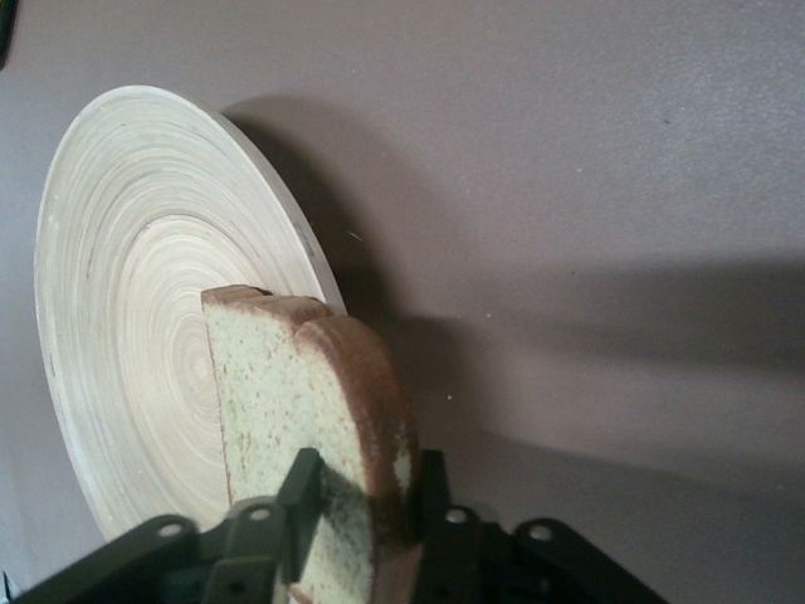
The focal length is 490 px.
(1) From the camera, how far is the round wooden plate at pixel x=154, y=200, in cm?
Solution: 26.4 cm.
